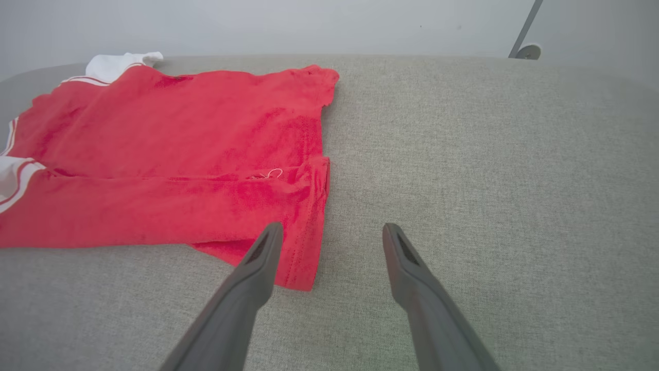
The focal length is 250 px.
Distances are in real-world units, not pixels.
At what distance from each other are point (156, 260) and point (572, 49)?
726 millimetres

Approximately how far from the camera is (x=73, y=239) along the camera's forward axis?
0.683 ft

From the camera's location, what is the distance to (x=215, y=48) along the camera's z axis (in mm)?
498

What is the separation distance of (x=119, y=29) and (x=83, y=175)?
44.0cm

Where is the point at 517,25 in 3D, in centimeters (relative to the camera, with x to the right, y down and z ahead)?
(30.5, -29.2, 39.7)

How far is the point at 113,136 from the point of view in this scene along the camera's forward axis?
267 mm

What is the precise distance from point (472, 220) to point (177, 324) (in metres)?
0.233

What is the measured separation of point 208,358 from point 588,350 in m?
0.226

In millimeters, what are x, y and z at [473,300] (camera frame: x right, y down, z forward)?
(98, 64, 170)

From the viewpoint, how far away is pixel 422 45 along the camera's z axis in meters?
0.450

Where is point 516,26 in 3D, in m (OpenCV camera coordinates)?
(0.304, -0.291, 0.399)

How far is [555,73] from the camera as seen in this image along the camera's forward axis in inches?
10.95

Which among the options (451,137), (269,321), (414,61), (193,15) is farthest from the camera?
(193,15)

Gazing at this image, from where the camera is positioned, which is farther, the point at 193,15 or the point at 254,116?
the point at 193,15

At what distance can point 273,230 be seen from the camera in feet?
0.325

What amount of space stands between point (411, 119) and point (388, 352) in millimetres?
202

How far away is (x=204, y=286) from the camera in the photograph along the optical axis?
0.622ft

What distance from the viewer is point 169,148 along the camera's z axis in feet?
0.818

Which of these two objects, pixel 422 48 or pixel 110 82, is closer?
pixel 110 82

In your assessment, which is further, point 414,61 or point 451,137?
point 414,61

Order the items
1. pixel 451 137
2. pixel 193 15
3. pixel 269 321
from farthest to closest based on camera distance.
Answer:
pixel 193 15
pixel 451 137
pixel 269 321

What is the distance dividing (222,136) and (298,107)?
0.262 ft

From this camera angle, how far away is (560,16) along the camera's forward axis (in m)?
0.412
